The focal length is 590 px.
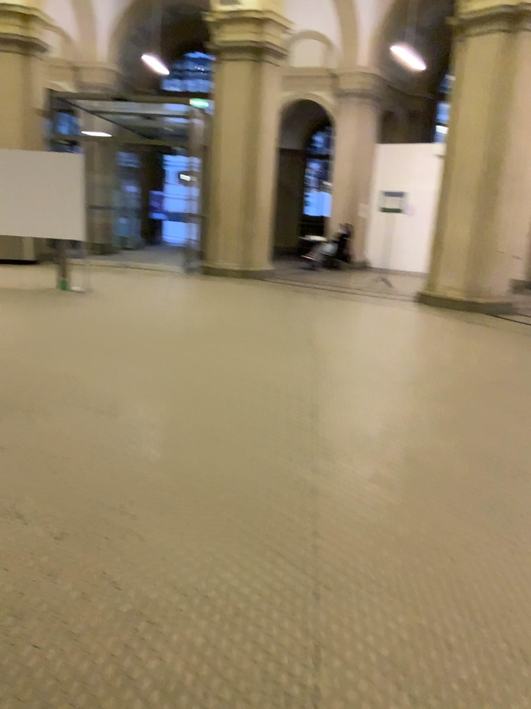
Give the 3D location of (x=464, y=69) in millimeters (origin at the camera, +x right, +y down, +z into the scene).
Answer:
(1054, -1459, 3100)

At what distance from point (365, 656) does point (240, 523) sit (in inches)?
34.0

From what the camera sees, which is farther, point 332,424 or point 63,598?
point 332,424

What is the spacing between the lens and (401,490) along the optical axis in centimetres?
297

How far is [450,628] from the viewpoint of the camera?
1.99 metres

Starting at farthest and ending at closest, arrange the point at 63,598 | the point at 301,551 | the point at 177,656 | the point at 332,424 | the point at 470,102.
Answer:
the point at 332,424, the point at 470,102, the point at 301,551, the point at 63,598, the point at 177,656

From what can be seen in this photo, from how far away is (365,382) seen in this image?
4.80m

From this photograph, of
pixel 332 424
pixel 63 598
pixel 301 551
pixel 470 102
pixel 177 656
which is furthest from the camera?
pixel 332 424

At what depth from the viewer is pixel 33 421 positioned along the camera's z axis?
11.8 feet

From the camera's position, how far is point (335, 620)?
2.00m

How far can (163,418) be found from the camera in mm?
3795

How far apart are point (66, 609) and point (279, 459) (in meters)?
1.52

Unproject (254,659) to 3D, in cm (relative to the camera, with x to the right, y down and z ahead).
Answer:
(-3, 95, 180)

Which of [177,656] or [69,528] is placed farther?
[69,528]

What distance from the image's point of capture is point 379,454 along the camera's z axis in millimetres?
3404

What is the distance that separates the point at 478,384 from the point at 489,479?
6.17 ft

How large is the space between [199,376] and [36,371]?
49.2 inches

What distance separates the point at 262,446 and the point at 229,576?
50.9 inches

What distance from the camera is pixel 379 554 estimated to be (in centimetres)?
240

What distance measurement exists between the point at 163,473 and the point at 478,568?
1.54 meters

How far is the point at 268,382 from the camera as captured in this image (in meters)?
4.69

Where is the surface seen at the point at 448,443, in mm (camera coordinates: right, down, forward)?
(1135, 595, 3639)
